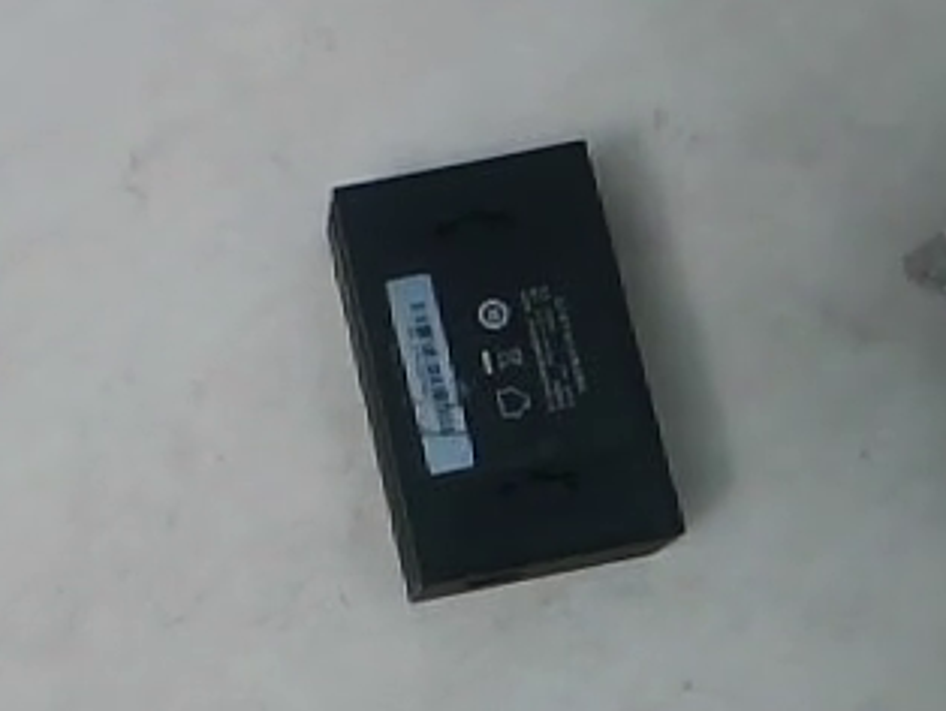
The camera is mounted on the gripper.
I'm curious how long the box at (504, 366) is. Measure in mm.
around 84 mm
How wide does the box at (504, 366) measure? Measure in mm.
around 54 mm
